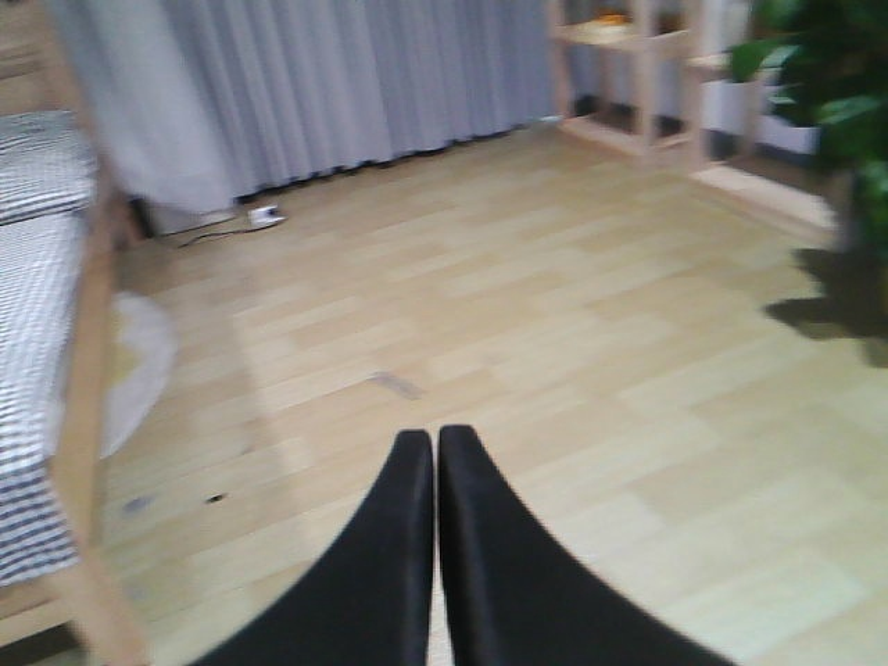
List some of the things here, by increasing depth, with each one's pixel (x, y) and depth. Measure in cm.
1. green potted plant: [827, 60], 136.4 cm
2. wooden shelf: [650, 42], 246.4 cm
3. wooden bed: [35, 75], 248.2 cm
4. gray curtain: [200, 106], 281.1 cm
5. white power strip: [268, 215], 294.0 cm

